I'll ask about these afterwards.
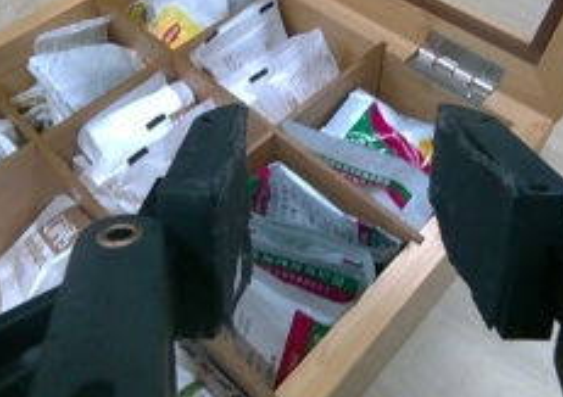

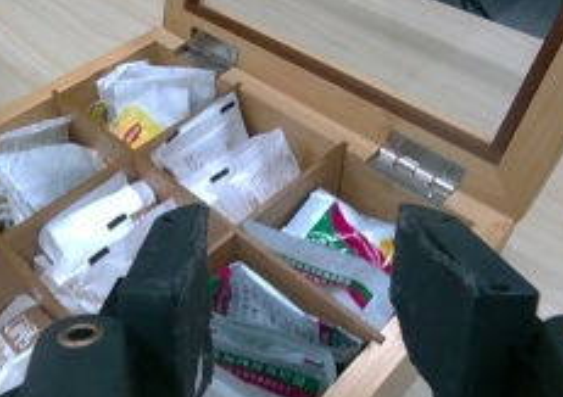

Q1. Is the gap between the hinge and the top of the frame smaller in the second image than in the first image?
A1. No

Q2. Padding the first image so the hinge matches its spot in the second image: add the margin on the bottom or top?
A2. Top

